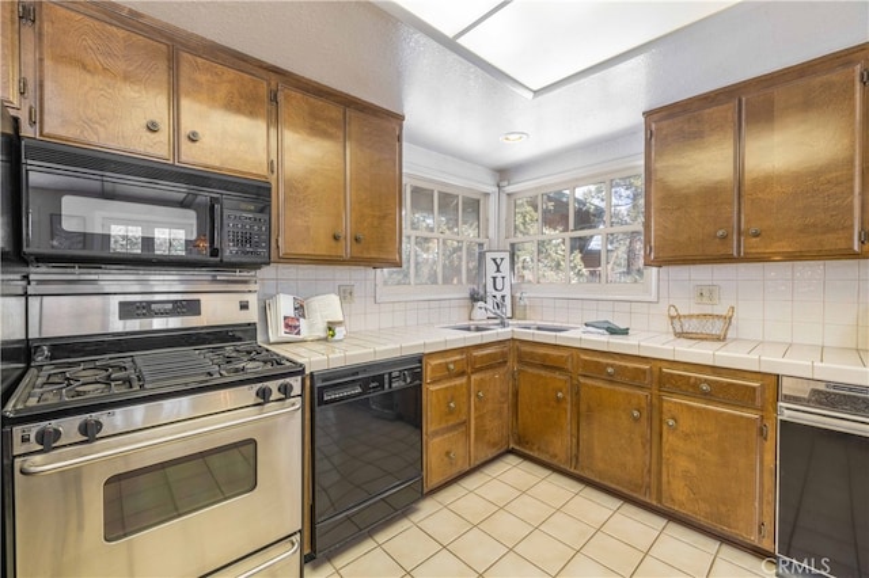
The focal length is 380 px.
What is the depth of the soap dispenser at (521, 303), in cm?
329.6
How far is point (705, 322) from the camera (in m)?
2.29
